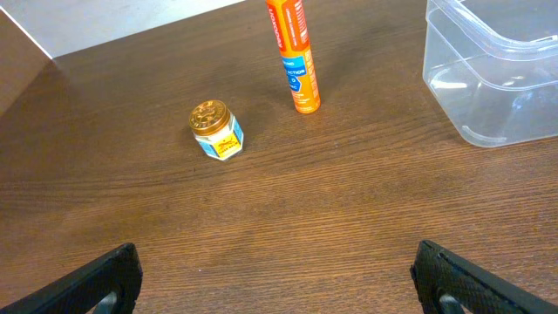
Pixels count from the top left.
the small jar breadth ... 4 cm.
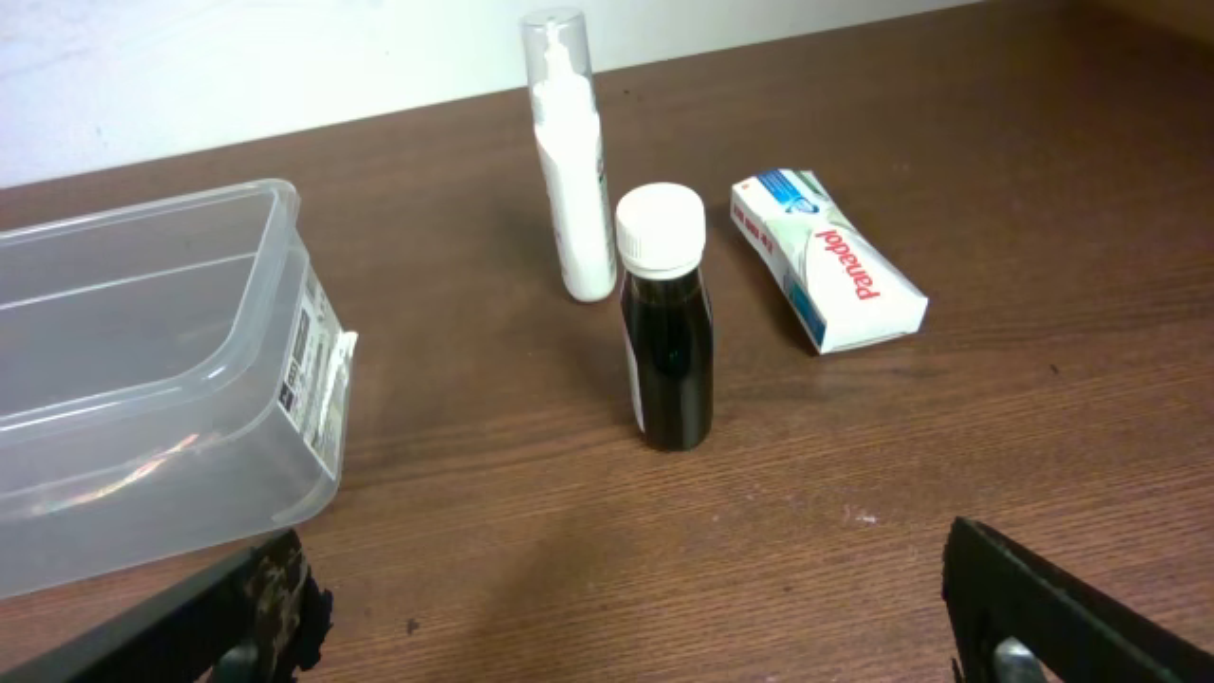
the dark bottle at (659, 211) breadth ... 3 cm.
